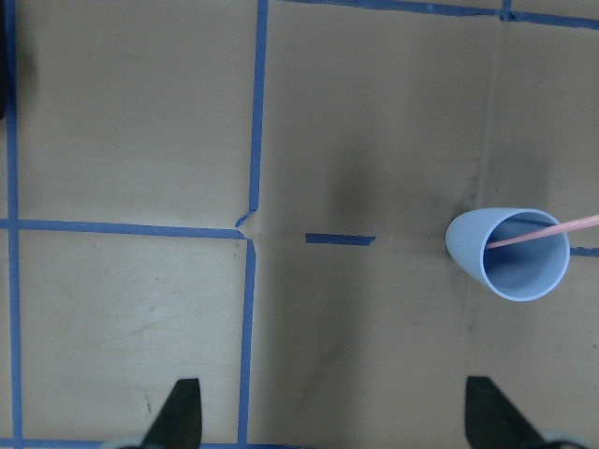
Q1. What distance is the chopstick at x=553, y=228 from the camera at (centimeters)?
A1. 35.0

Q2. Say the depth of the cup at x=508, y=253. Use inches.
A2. 17.4

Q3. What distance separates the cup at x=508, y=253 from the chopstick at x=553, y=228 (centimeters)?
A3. 9.5

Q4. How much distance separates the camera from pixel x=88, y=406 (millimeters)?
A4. 465

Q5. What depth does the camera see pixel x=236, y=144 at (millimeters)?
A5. 440

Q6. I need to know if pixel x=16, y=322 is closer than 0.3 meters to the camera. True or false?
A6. False.

